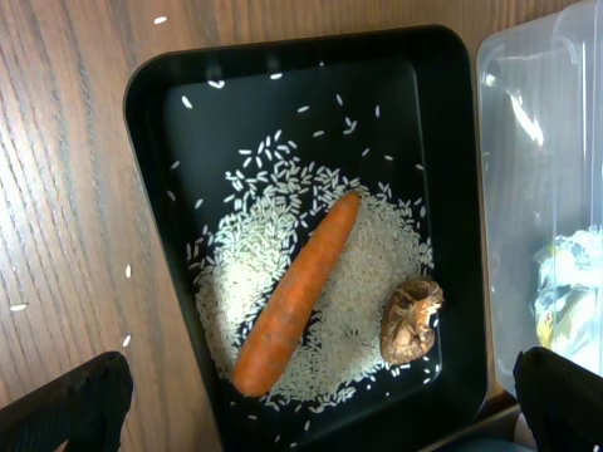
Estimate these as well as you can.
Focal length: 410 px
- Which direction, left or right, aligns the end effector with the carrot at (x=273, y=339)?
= left
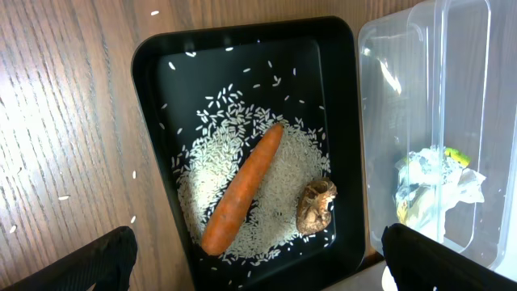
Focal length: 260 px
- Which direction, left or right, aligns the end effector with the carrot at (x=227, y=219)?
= left
